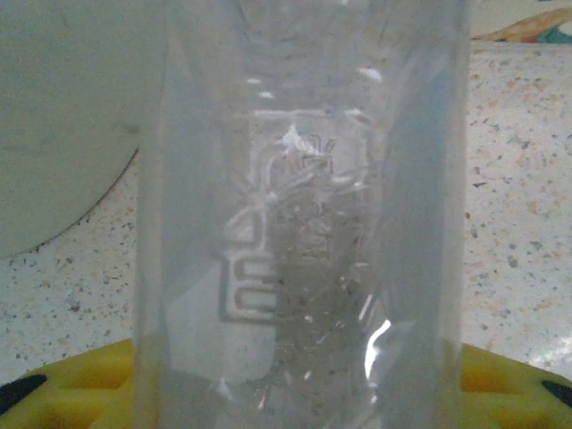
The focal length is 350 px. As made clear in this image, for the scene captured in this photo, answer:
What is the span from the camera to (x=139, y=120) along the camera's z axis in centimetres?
14.5

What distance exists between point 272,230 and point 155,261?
0.055 metres

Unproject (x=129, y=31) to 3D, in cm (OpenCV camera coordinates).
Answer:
(-5.7, -6.6, 12.5)

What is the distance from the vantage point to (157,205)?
152mm

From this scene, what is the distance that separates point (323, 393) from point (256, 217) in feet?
0.232

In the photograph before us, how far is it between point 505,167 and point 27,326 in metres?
0.219

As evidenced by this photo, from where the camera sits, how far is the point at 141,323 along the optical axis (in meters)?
0.151

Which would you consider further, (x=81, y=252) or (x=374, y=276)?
(x=81, y=252)

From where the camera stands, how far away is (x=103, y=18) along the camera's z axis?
0.363 ft

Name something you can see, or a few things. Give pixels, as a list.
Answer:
- clear crushed plastic bottle (299, 223)

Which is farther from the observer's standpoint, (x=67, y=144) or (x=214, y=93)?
(x=214, y=93)

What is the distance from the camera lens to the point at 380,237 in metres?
0.133

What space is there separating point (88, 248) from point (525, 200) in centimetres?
18.2

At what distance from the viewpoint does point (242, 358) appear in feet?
0.441

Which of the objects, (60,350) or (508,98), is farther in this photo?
(60,350)

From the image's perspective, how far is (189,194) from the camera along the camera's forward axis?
0.147 m

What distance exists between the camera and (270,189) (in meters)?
0.137

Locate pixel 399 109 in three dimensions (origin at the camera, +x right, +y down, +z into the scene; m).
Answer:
(0.044, -0.041, 0.135)
